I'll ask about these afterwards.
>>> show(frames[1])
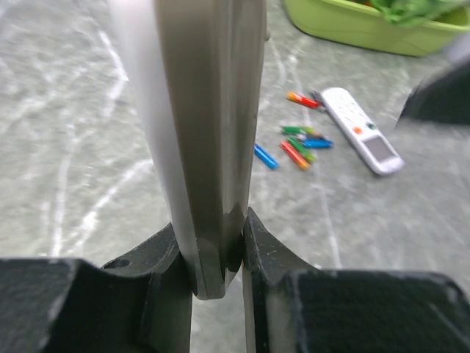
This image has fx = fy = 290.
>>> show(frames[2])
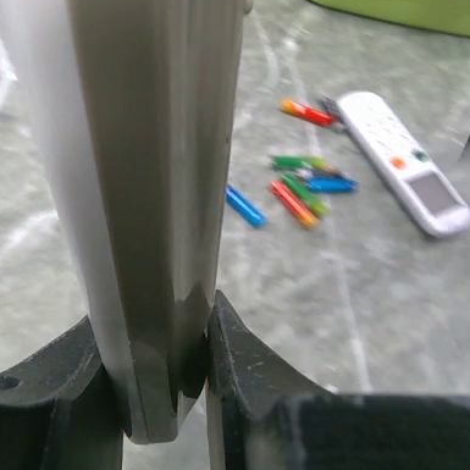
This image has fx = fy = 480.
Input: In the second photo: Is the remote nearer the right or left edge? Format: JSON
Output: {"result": "right"}
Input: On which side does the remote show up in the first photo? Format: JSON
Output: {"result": "right"}
